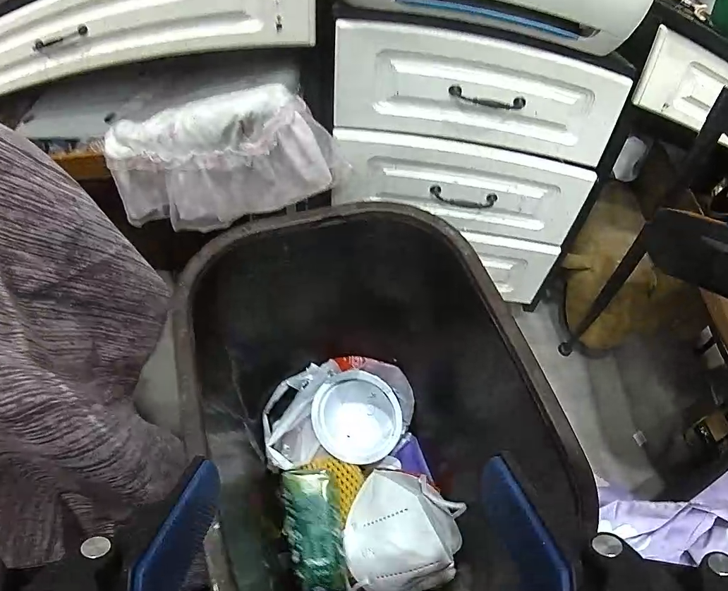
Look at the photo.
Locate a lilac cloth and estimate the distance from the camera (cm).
(705, 515), 46.4 cm
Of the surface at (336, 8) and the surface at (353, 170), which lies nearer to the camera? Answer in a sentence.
Between the surface at (353, 170) and the surface at (336, 8), the nearer to the camera turns out to be the surface at (336, 8).
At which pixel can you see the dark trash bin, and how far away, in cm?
(535, 381), 22.5 cm
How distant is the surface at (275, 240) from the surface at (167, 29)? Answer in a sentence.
The estimated distance from the surface at (275, 240) to the surface at (167, 29) is 39.1 cm.
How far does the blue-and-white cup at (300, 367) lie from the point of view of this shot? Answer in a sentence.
I don't see a blue-and-white cup.
